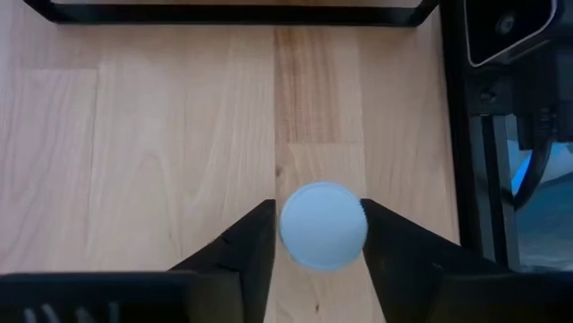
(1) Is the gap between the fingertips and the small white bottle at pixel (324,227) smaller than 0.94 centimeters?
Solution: No.
